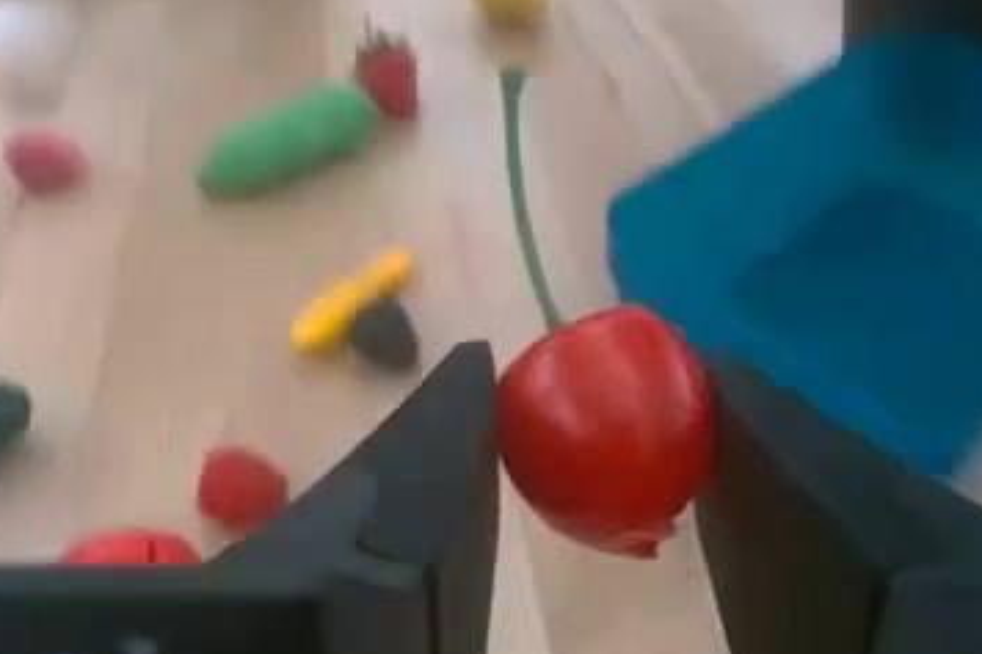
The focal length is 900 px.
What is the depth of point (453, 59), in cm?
50.5
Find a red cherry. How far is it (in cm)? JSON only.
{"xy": [599, 426], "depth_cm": 9.5}
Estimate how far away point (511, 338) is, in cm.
34.4
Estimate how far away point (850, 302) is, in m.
0.350
